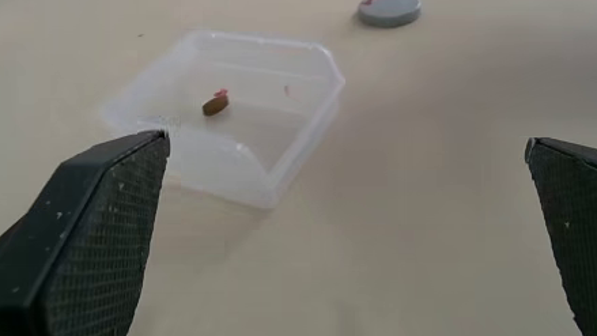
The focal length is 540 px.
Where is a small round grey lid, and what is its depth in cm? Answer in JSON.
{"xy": [390, 7], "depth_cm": 45.4}
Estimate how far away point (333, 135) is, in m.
0.323
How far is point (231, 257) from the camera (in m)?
0.258
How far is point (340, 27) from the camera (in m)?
0.452
